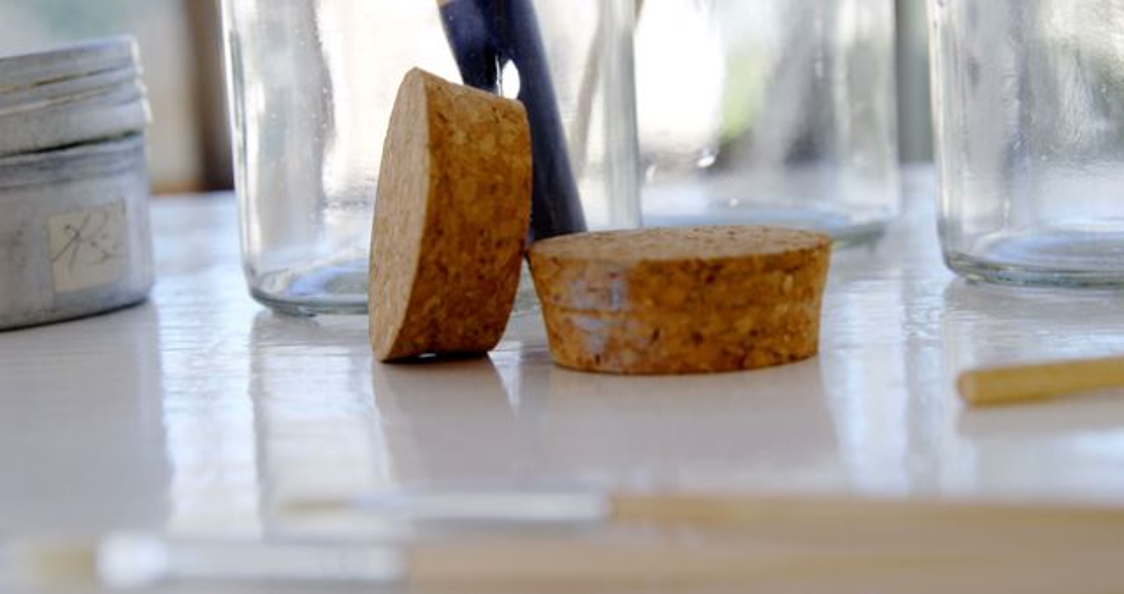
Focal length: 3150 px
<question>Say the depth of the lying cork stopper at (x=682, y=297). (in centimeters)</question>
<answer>70.5</answer>
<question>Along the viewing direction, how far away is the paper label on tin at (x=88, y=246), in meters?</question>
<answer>0.853</answer>
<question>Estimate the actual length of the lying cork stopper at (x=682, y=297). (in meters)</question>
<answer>0.064</answer>
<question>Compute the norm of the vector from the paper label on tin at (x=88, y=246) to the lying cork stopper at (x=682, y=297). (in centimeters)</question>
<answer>21.5</answer>
